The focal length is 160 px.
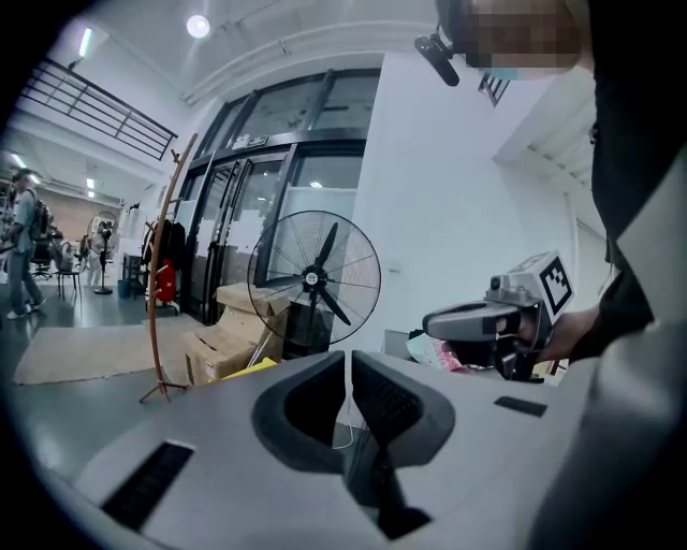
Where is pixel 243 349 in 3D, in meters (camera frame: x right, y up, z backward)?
(-0.710, -0.521, -0.934)

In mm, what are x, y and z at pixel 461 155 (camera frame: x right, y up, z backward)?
(983, 1024, -1043)

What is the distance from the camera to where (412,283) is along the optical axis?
110.8 cm

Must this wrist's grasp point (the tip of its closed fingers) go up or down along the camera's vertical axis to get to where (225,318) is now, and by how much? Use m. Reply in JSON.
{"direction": "down", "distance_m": 0.336}

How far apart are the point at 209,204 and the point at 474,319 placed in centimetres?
315.7

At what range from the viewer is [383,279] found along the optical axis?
3.767 feet

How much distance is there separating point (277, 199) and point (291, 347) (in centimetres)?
164.1

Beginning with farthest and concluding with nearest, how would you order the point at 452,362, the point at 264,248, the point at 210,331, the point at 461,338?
the point at 264,248
the point at 210,331
the point at 452,362
the point at 461,338

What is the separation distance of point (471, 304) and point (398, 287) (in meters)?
0.957

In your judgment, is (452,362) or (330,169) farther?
(330,169)

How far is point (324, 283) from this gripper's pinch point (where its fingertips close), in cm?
83.4

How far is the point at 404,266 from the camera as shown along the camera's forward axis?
1124mm

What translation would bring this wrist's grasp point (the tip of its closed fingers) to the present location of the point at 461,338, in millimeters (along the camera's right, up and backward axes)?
(112, -16, -34)

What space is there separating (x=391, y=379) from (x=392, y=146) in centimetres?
162.7

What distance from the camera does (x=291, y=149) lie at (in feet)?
5.379

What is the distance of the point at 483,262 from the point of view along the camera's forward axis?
3.298 feet

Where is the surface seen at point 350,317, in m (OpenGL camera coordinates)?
(0.019, -0.266, -0.954)

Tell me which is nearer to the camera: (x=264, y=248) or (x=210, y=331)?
(x=210, y=331)

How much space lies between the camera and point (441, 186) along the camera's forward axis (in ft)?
3.536

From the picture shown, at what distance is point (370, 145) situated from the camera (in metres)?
1.200

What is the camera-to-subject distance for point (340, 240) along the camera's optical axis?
0.973m

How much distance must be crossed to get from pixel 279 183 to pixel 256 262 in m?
0.957

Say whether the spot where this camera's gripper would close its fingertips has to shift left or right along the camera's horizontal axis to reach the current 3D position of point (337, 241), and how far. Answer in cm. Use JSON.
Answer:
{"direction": "left", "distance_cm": 6.7}

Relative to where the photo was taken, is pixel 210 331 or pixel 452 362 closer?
pixel 452 362

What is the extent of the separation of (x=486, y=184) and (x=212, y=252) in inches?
124.05

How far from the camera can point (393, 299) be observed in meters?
1.127

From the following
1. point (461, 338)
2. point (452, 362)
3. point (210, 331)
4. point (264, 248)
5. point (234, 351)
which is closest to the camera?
point (461, 338)
